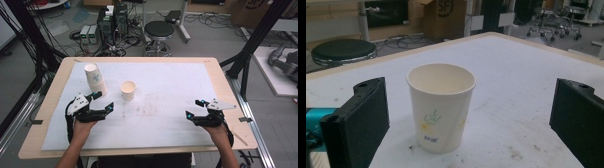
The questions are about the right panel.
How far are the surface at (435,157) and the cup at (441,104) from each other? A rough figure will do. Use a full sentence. Going straight from the surface at (435,157) to the cup at (441,104) covers 3 inches.
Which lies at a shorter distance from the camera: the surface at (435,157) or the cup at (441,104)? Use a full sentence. Weighing the surface at (435,157) against the cup at (441,104) for camera distance, the nearer is the cup at (441,104).
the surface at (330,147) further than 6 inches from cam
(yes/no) No.
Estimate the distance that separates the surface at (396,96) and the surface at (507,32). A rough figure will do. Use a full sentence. The distance of the surface at (396,96) from the surface at (507,32) is about 108 inches.
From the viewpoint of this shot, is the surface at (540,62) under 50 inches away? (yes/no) Yes.
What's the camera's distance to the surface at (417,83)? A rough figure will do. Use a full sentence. The estimated depth of the surface at (417,83) from the camera is 9 inches.
